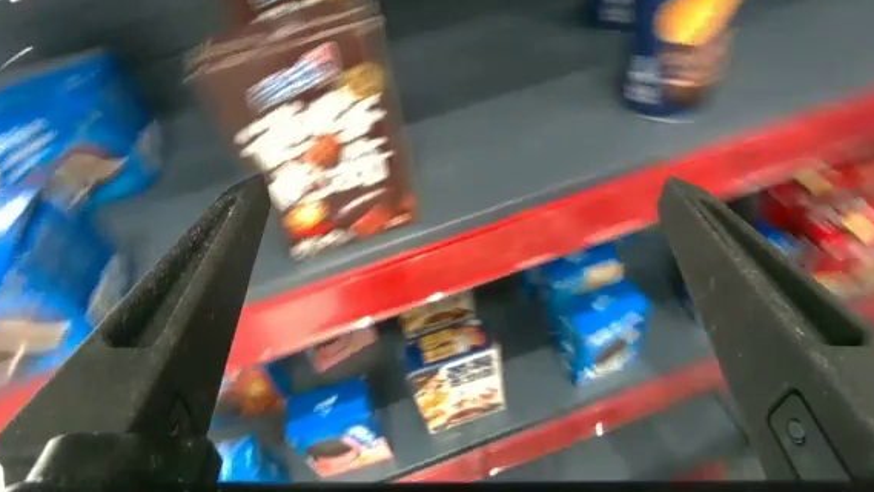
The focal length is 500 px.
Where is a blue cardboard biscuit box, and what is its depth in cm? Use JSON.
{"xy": [334, 432], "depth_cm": 55.0}
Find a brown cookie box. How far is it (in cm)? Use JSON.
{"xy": [292, 79], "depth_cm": 25.7}
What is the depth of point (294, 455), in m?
0.63
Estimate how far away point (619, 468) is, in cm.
86.6
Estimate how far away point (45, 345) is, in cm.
29.1
